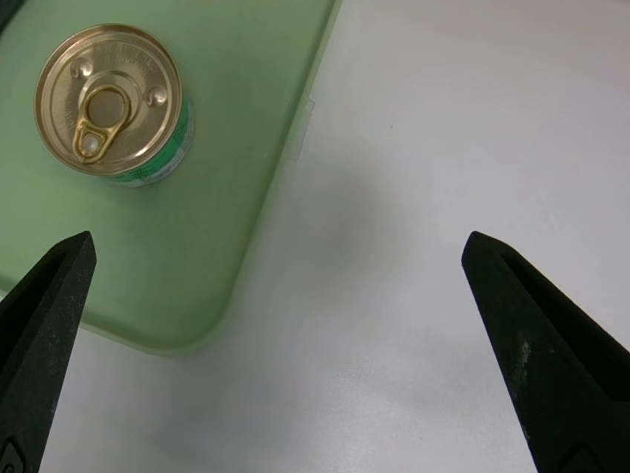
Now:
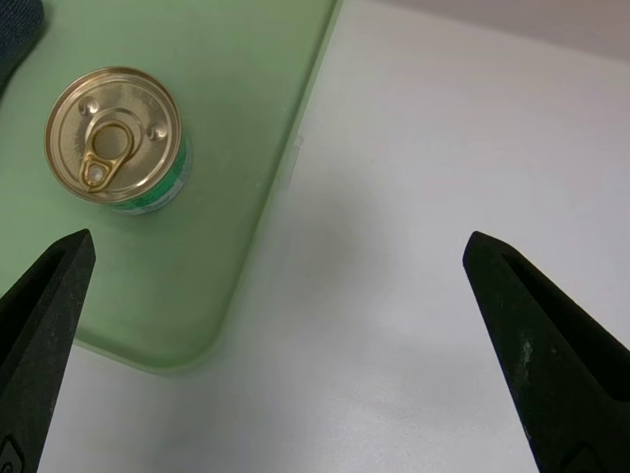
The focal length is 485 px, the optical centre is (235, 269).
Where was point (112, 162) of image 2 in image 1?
[108, 130]
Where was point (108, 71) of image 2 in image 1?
[101, 28]
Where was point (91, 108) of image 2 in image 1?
[85, 71]
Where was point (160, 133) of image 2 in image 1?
[159, 98]
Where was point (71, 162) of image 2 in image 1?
[63, 131]
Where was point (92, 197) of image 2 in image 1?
[87, 169]
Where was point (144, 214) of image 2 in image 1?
[144, 186]
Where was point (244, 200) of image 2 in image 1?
[250, 171]
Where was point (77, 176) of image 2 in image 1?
[70, 146]
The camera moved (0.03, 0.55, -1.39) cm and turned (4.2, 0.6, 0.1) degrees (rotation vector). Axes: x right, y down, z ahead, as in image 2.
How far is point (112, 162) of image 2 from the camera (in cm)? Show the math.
Same point in image 1: (108, 130)
Lens distortion: small
With the camera's turn undone = (108, 130) rotated by (-4.2, -0.6, -0.1) degrees = (105, 168)
Disparity in x = 105 - 112 = -7 px, too small to triangulate
Depth by eye ≈ 22.3 cm
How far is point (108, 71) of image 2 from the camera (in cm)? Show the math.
Same point in image 1: (101, 28)
Lens distortion: small
With the camera's turn undone = (101, 28) rotated by (-4.2, -0.6, -0.1) degrees = (100, 70)
Disparity in x = 100 - 108 = -8 px, too small to triangulate
Depth by eye ≈ 22.6 cm
